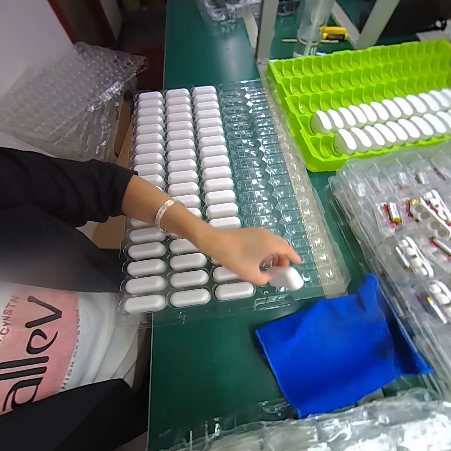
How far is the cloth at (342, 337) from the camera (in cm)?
28.0
